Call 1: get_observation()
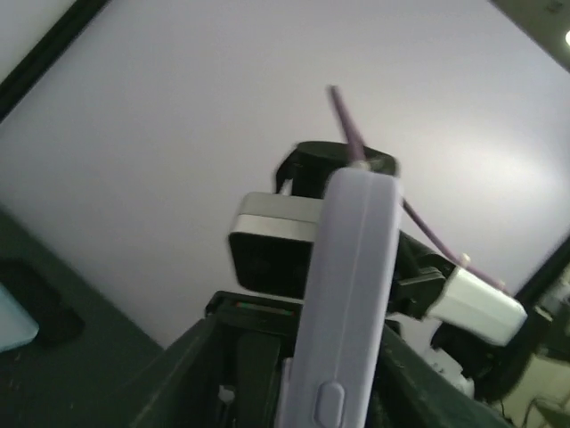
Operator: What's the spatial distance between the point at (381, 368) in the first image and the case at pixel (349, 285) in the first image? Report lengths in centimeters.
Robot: My estimate is 2.4 cm.
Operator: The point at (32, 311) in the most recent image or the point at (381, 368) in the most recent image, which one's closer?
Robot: I'd say the point at (381, 368) in the most recent image.
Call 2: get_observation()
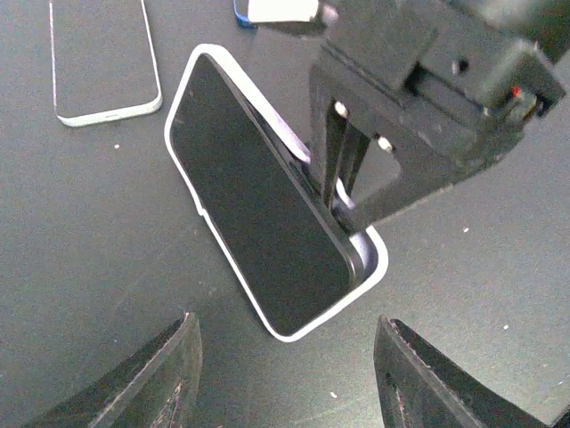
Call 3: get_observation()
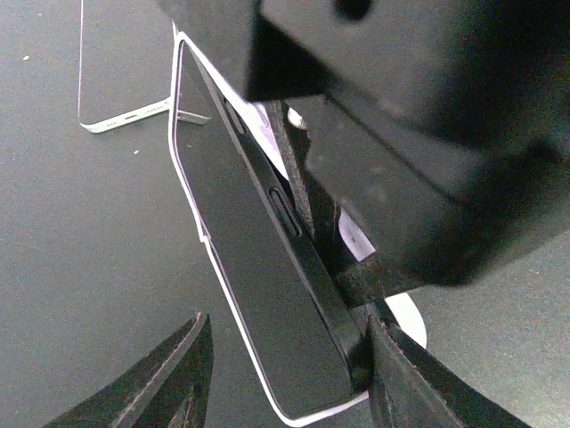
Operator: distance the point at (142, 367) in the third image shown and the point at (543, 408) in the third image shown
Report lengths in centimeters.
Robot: 13.6 cm or so.
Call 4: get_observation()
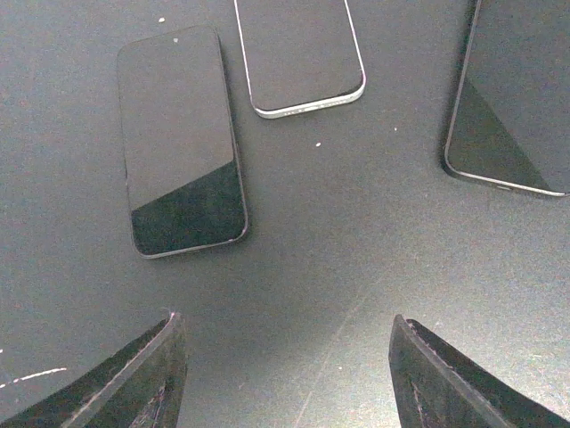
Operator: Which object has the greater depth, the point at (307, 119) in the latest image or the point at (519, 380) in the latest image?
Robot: My answer is the point at (307, 119) in the latest image.
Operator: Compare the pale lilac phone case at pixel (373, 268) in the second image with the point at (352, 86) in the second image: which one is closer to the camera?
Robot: The closer one is the point at (352, 86) in the second image.
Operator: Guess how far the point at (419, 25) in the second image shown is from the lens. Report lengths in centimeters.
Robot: I'd estimate 7.8 cm.
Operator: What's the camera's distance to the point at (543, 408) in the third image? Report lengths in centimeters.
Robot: About 12.2 cm.
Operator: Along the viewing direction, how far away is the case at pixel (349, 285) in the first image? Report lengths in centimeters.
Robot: The case at pixel (349, 285) in the first image sits about 6.7 cm away.
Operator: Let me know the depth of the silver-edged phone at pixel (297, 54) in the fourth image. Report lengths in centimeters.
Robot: Roughly 22.2 cm from the viewpoint.
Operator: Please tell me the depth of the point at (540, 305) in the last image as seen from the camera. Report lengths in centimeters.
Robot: It's about 17.7 cm away.
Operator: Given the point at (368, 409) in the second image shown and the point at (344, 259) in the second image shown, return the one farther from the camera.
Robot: The farther one is the point at (368, 409) in the second image shown.
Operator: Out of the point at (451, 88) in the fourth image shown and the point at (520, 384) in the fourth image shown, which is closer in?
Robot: Should be the point at (520, 384) in the fourth image shown.
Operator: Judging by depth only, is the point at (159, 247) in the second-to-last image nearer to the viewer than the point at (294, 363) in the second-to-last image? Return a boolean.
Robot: False
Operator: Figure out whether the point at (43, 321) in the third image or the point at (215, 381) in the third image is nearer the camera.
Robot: Should be the point at (215, 381) in the third image.
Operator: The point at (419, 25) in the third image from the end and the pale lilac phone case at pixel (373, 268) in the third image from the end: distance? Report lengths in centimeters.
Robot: Around 9.4 cm, point to point.
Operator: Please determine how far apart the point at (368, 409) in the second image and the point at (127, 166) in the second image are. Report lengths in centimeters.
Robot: It's about 20.0 cm.
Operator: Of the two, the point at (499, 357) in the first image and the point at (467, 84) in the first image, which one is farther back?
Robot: The point at (467, 84) in the first image is deeper.
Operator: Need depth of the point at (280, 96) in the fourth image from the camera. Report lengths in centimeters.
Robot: Looks like 21.7 cm.
